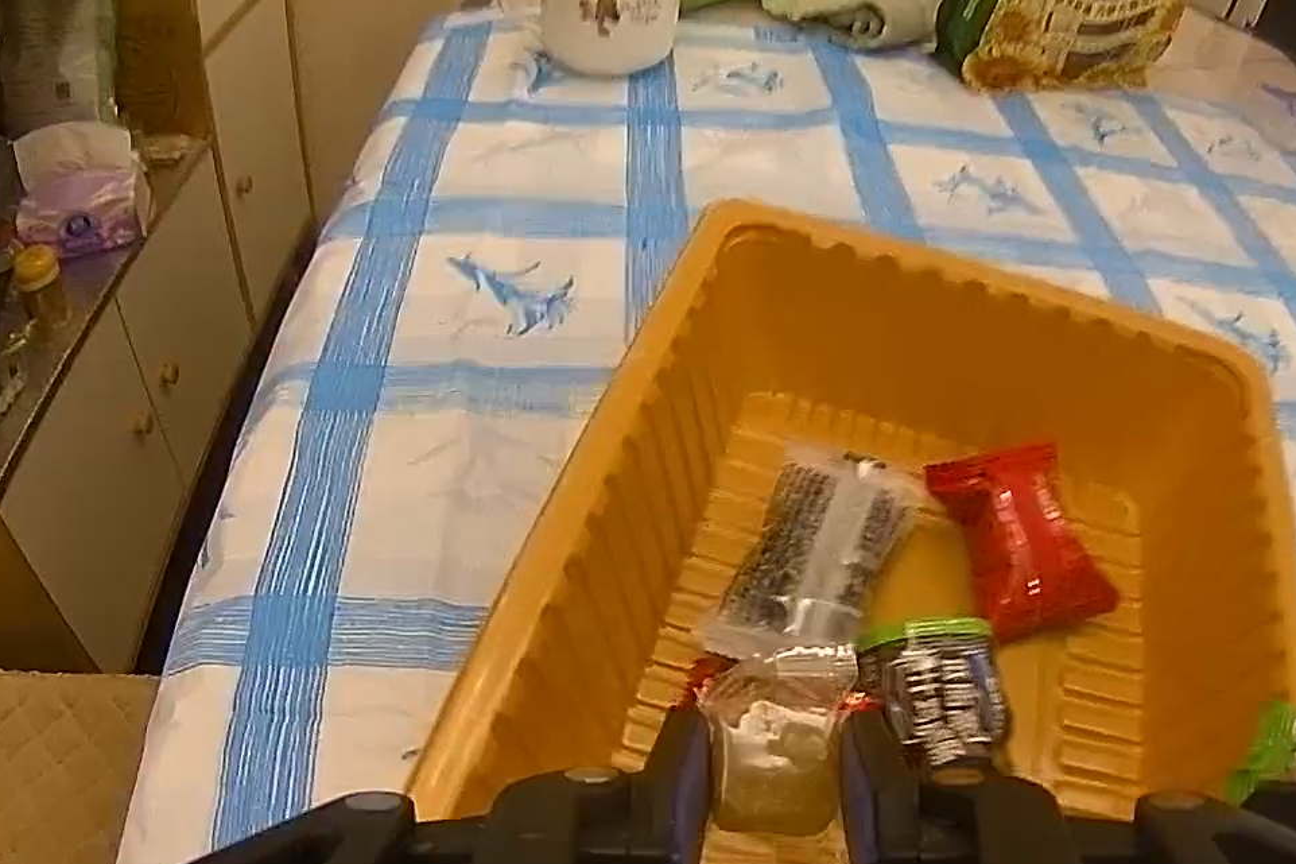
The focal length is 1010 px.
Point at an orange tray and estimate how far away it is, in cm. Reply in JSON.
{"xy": [590, 511], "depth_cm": 25.0}
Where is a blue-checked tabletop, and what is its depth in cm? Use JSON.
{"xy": [484, 441], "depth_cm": 34.3}
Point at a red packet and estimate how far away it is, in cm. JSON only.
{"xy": [1020, 541], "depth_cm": 31.4}
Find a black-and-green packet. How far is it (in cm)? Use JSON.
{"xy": [941, 686], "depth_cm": 28.0}
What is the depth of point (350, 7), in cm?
119.9
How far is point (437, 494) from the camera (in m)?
0.324
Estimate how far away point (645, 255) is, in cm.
42.9
